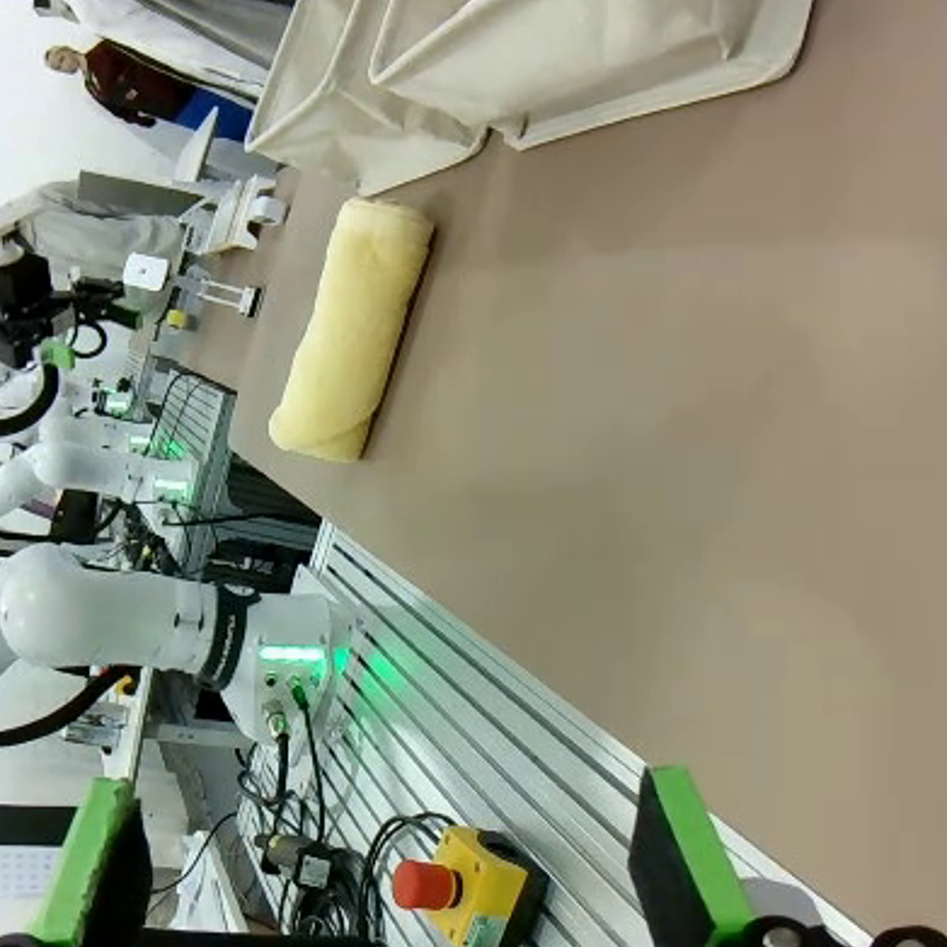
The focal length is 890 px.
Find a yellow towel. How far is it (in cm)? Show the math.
Pixel: (352, 328)
Edge pixels: (311, 456), (394, 205)
Span in pixels = √((394 - 311)² + (456 - 205)²) = 264 px
True span ≈ 20.8 cm
Distance = focal length × true span / span in pixels = 890 × 20.8 / 264 = 70.1 cm
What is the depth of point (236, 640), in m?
1.024
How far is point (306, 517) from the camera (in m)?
2.105
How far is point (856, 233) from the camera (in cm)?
30.6
